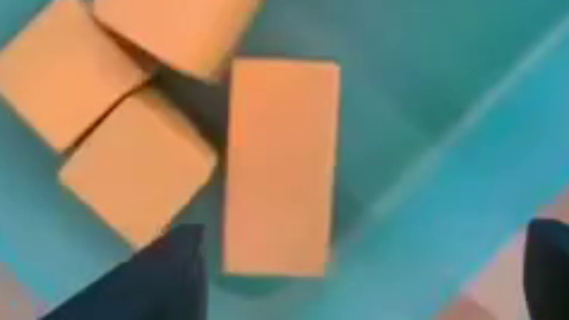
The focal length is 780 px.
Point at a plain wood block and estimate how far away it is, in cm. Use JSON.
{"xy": [63, 70], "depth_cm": 20.0}
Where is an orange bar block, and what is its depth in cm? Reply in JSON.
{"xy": [138, 167], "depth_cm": 20.4}
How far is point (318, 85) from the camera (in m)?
0.22
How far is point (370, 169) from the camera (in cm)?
23.5
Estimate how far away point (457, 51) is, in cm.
23.1
